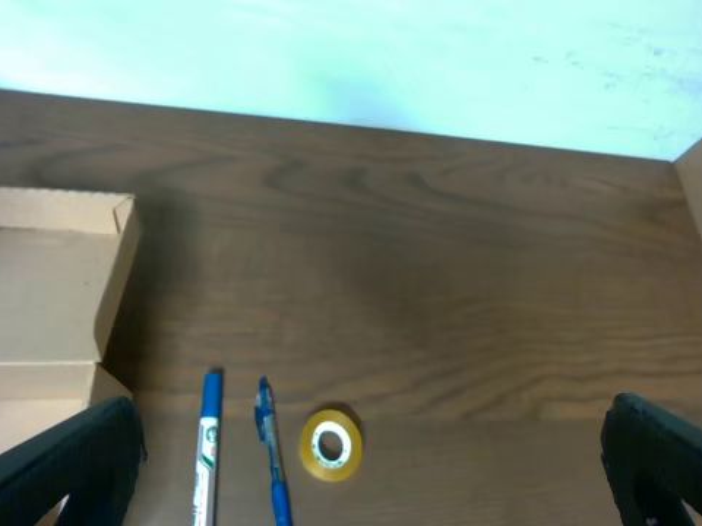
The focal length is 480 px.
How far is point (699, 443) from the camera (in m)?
0.071
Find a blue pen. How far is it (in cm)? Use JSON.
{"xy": [263, 411], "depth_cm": 42.1}
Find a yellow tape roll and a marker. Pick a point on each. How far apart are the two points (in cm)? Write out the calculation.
Yellow tape roll: pixel (329, 421), depth ~ 41.7 cm
Marker: pixel (208, 428), depth ~ 39.7 cm
Difference across the image ~ 10.0 cm
Depth difference = 41.7 - 39.7 = 2.0 cm
Distance = sqrt(difference across the image**2 + depth difference**2) = sqrt(10.0**2 + 2.0**2) = 10.2 cm
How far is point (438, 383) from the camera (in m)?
0.463
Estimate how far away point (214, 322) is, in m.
0.452
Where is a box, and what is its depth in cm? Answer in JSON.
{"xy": [19, 253], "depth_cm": 38.0}
